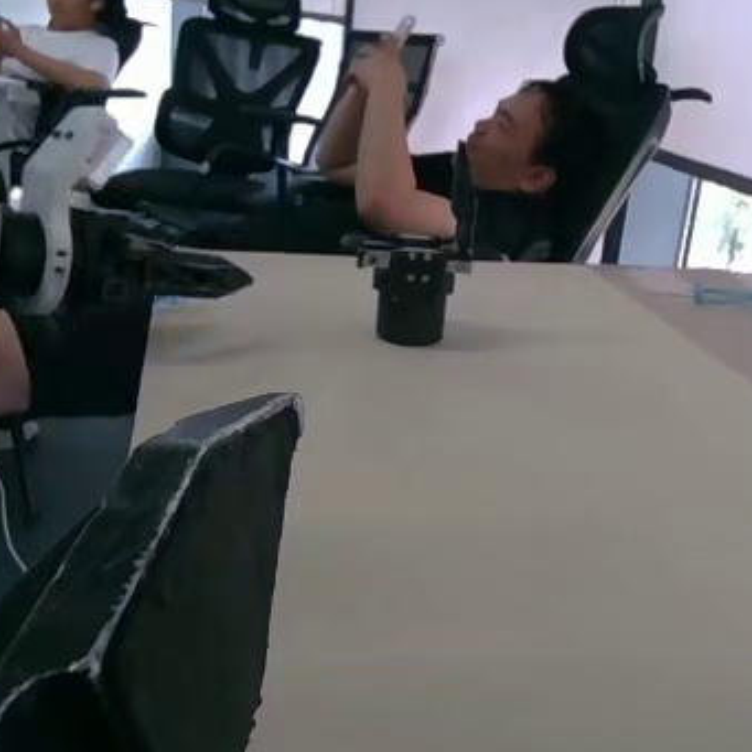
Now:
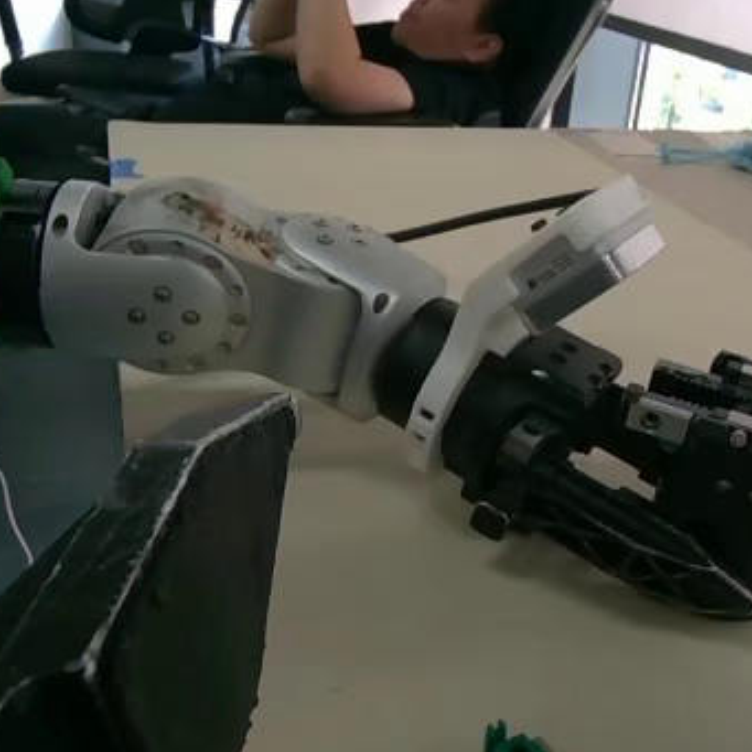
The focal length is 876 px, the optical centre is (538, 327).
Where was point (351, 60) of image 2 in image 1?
[407, 190]
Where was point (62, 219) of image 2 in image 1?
moved
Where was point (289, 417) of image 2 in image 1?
on the gripper
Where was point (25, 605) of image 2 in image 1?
on the gripper
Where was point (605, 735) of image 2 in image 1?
out of view
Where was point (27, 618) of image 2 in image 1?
on the gripper
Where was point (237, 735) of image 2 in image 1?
on the gripper
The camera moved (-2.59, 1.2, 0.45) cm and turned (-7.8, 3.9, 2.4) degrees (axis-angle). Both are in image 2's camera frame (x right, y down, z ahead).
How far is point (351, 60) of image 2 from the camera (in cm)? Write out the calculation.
Same point in image 1: (407, 190)
Lens distortion: small
Corrected for the turn = (407, 190) rotated by (7.8, -3.9, -2.4) degrees = (332, 69)
Shift in x = 332 − 351 = -19 px
Pixels from centre = 332 − 538 = -206 px
Depth = (focal length × move right − pixels from centre × move ahead) ÷ shift = (876 × (-2.59) − (-206) × 0.45) ÷ (-19) = (-2268.84 − (-92.7)) ÷ (-19) = -2176.14 ÷ (-19) = 114.5 cm
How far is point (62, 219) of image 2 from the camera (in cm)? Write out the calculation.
Same point in image 1: it moved, so can't triangulate
Depth by eye ≈ 27.0 cm
